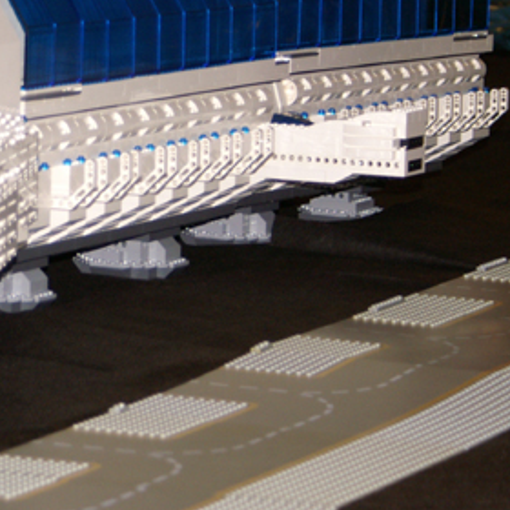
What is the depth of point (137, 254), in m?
3.099
